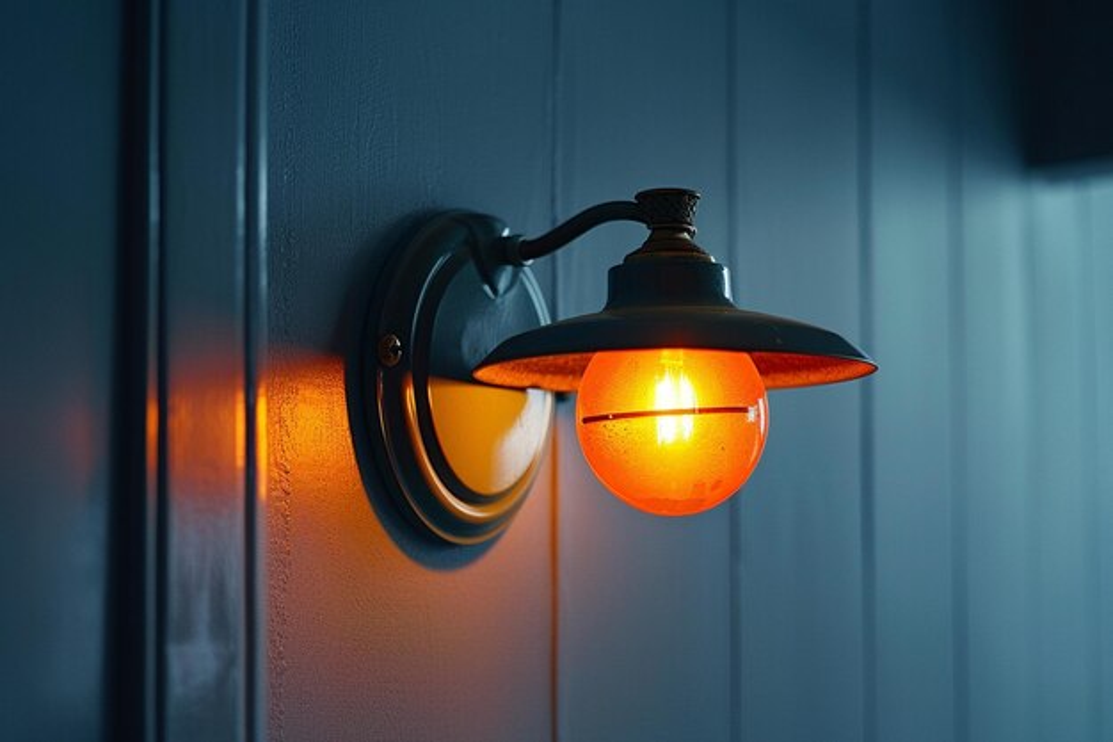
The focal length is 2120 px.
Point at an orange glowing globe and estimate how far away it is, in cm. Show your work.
Pixel: (672, 426)
Opposite edges: (576, 420), (767, 431)
Size in the image = sqrt((767 - 576)^2 + (431 - 420)^2) = 191 px
True size: about 8.8 cm
Depth = focal length * true size / size in the image = 2120 * 8.8 / 191 = 97.7 cm
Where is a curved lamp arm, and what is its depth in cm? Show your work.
Pixel: (571, 230)
Opposite edges: (507, 257), (640, 205)
Size in the image = sqrt((640 - 507)^2 + (257 - 205)^2) = 143 px
True size: about 7.1 cm
Depth = focal length * true size / size in the image = 2120 * 7.1 / 143 = 105.3 cm
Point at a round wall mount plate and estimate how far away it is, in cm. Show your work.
Pixel: (436, 387)
Opposite edges: (440, 216), (464, 543)
Size in the image = sqrt((464 - 440)^2 + (543 - 216)^2) = 328 px
True size: about 16.4 cm
Depth = focal length * true size / size in the image = 2120 * 16.4 / 328 = 106.0 cm
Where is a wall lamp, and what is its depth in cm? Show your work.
Pixel: (608, 356)
Opposite edges: (363, 378), (864, 356)
Size in the image = sqrt((864 - 363)^2 + (378 - 356)^2) = 501 px
True size: about 24.2 cm
Depth = focal length * true size / size in the image = 2120 * 24.2 / 501 = 102.4 cm
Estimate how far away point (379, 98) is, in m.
1.06
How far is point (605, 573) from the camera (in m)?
1.20
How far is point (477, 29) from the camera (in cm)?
112.3
